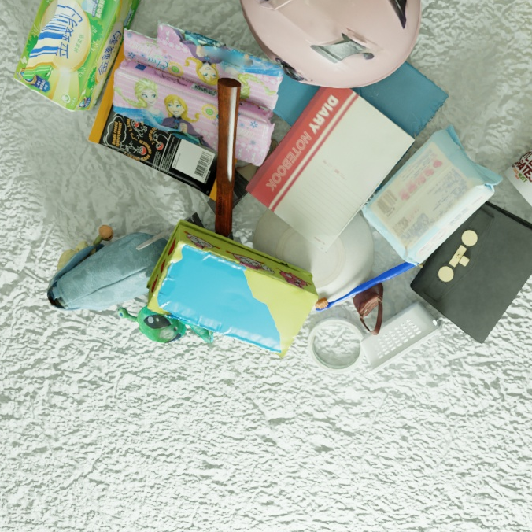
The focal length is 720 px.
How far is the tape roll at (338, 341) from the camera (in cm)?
114.1
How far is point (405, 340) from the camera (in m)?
1.065
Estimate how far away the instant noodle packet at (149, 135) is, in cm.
106.8
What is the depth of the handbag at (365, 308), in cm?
106.1
